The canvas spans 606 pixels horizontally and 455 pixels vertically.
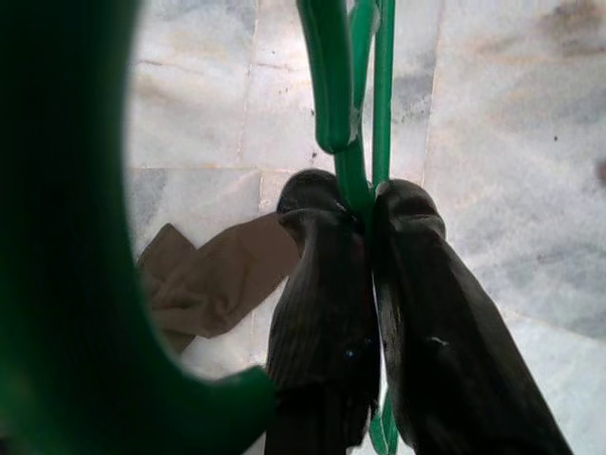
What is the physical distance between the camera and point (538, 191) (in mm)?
642

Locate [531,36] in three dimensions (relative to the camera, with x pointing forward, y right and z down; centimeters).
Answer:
(65.8, 38.6, -31.8)

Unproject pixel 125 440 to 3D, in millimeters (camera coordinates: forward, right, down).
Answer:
(60, -29, 35)

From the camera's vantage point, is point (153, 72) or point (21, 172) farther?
point (153, 72)

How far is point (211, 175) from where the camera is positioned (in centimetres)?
69.0

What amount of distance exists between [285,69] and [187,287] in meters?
0.43

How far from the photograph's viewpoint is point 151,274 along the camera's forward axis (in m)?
0.68

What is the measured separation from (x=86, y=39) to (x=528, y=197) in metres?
0.71

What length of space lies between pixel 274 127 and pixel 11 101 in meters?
0.64

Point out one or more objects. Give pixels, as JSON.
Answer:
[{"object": "green hanger", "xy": [355, 122]}]

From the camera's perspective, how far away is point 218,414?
6.6 centimetres

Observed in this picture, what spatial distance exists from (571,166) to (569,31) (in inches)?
9.11

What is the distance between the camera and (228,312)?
2.124 ft

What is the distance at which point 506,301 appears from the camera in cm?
63.3

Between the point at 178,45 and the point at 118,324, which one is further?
the point at 178,45

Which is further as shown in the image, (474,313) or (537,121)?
(537,121)

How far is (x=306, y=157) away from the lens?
2.220ft

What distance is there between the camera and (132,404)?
0.203ft
